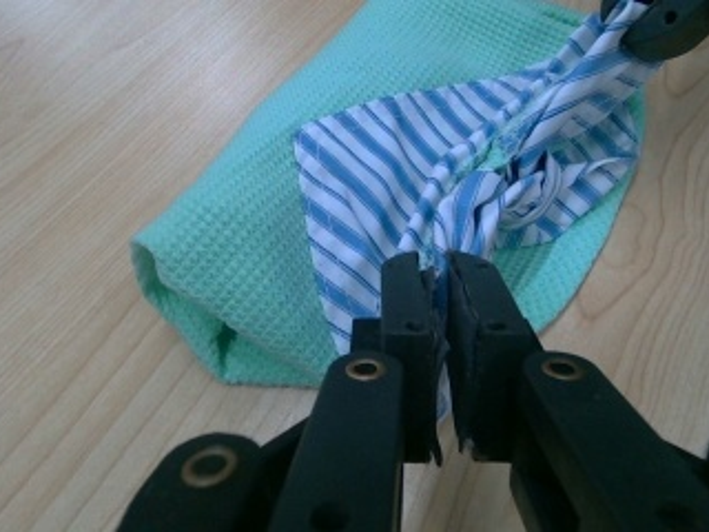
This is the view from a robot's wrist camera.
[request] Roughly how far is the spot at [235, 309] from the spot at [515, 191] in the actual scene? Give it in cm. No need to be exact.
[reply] roughly 8cm
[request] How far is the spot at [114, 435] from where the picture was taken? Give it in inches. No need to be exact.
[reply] I'd say 6in.
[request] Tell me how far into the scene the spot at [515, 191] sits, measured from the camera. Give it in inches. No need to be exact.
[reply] Roughly 5in.
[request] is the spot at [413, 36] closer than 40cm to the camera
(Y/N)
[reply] Y
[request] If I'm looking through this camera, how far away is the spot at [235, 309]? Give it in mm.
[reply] Around 114mm.
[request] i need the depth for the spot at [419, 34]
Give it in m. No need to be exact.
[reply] Approximately 0.18m.
